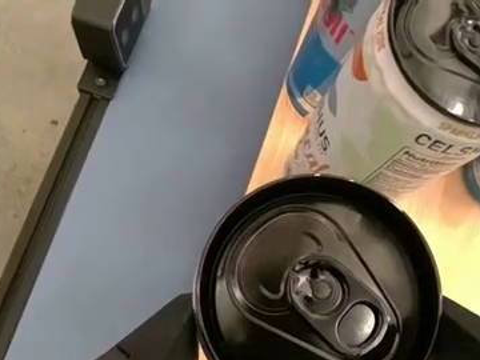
> Estimate how much forward motion is left before the fingertips come level with the silver-topped can seen at x=444, y=84.
3.1 centimeters or so.
> What's the horizontal offset of the silver-topped can seen at x=444, y=84 from the tool tip in this view?
Roughly 3.7 centimeters to the right.
> fingertips to the black can seen at x=316, y=288 under 4 centimeters?
Yes.
